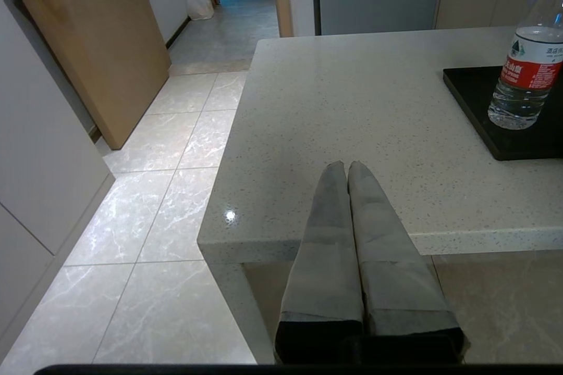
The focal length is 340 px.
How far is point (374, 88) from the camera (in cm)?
60.6
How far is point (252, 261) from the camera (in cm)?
38.1
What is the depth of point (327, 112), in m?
0.550
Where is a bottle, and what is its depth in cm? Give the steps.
Position in the image: (547, 29)
Endpoints: (509, 49), (557, 70)
Size in pixels = sqrt((557 - 509)**2 + (70 - 49)**2) = 52 px
Real size ~ 6.4 cm
Depth = focal length * real size / size in pixels = 340 * 6.4 / 52 = 41.8 cm
